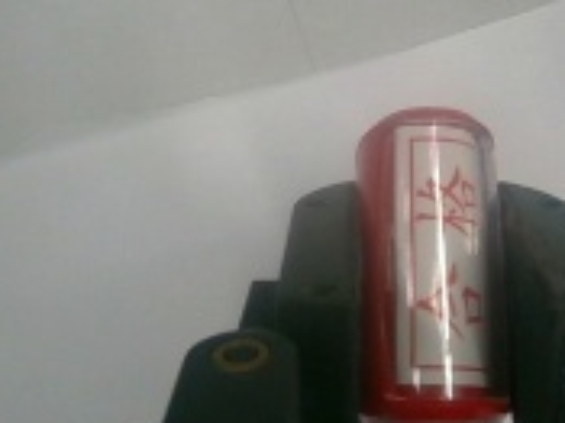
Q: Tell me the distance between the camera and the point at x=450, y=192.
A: 9.3 cm.
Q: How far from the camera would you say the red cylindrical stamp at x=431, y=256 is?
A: 9.0 cm.
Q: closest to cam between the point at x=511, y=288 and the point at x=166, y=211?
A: The point at x=511, y=288.
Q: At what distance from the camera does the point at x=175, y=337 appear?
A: 13.3 cm.
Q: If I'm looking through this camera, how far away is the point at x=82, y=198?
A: 14.3 cm.
